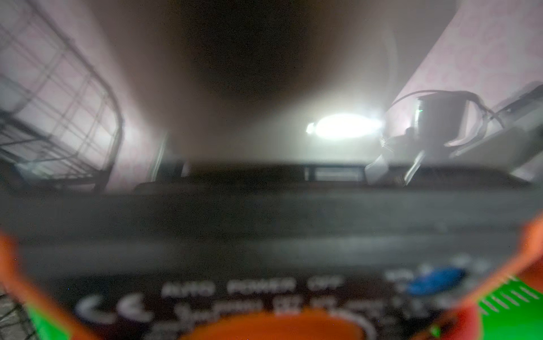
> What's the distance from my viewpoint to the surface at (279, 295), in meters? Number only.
0.054
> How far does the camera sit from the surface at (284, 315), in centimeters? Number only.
5.8
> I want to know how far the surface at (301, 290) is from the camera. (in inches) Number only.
2.1
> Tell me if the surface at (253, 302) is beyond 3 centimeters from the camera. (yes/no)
yes
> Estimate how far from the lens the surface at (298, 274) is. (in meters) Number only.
0.049
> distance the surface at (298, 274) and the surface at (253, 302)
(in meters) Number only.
0.016
